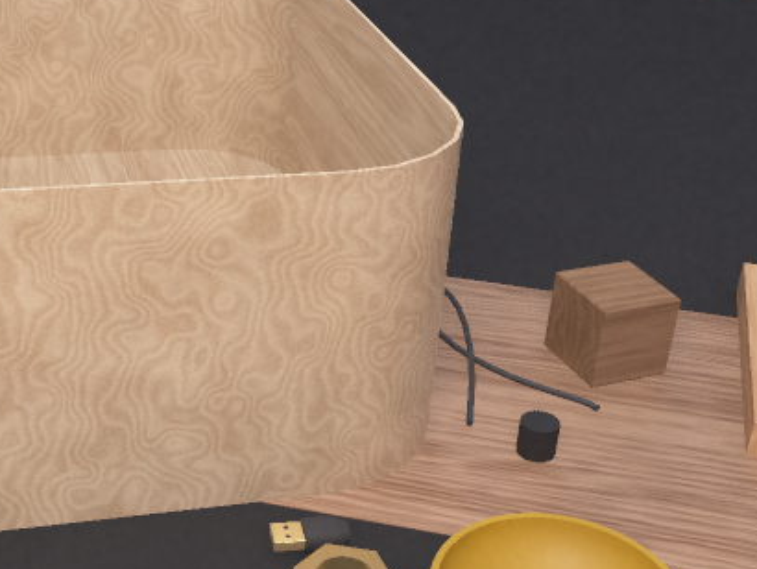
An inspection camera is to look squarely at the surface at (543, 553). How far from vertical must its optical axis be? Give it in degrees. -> 52°
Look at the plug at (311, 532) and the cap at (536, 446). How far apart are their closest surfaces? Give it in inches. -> 3.8 in
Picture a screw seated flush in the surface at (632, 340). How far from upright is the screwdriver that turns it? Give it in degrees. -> 90°
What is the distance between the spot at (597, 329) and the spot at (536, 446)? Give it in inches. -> 3.0 in
